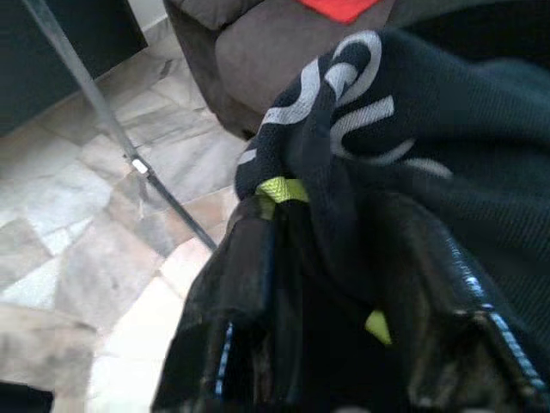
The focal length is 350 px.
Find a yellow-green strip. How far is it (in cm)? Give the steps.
Location: (284, 190)
Endpoints: (256, 190), (304, 189)
Size in the image = sqrt((304 - 256)^2 + (190 - 189)^2) = 48 px
Real size ≈ 1.2 cm
Distance = focal length * real size / size in the image = 350 * 1.2 / 48 = 8.8 cm
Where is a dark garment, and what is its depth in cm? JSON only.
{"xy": [412, 130], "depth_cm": 10.1}
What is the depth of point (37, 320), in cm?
93.5
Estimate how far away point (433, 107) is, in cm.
9.7
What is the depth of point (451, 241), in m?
0.066
